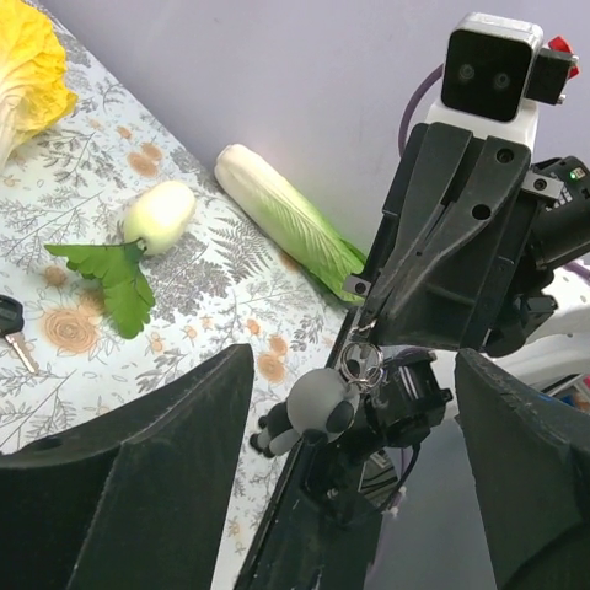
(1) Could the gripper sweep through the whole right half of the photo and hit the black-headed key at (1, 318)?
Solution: no
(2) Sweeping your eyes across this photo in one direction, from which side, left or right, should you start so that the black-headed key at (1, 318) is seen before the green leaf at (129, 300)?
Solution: left
